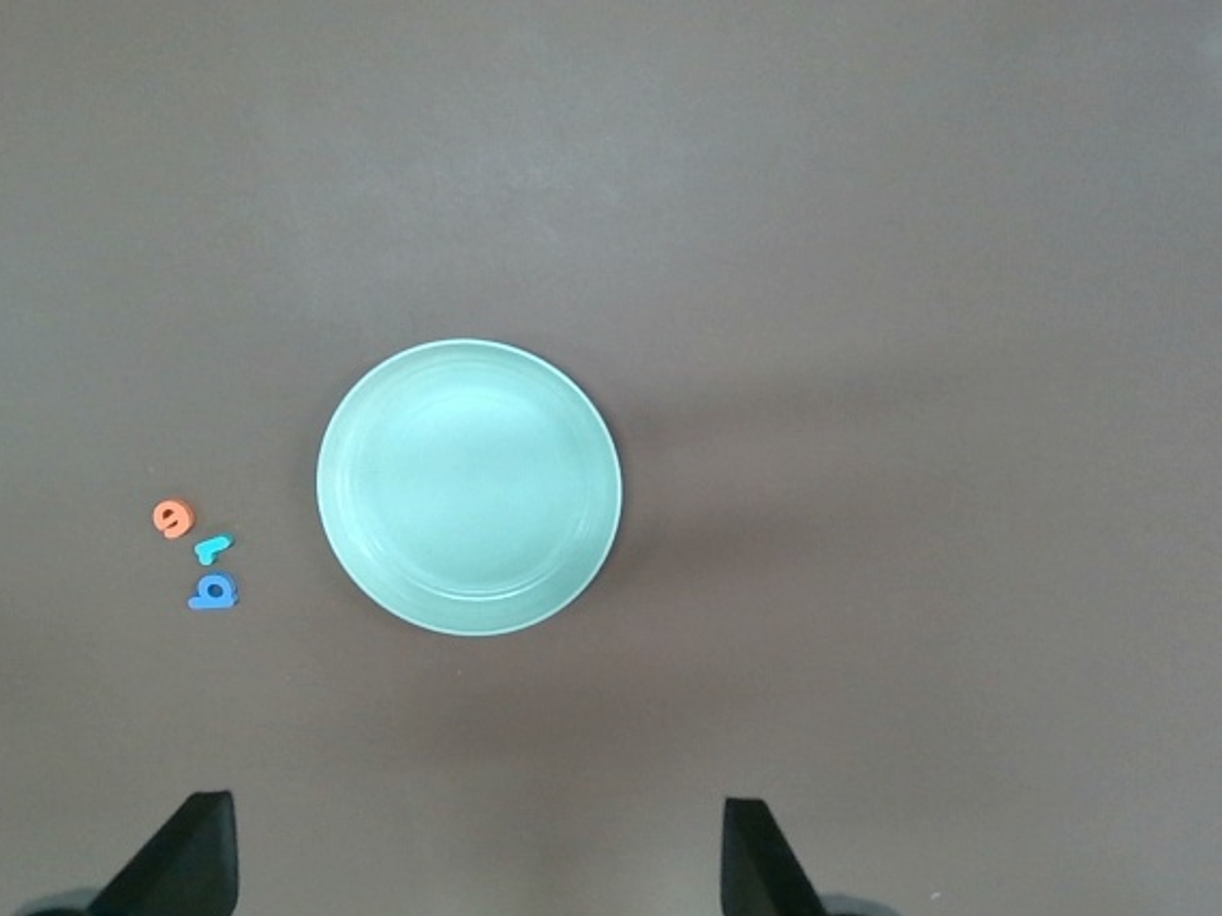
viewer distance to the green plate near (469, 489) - 55.9 centimetres
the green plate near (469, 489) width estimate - 19.9 centimetres
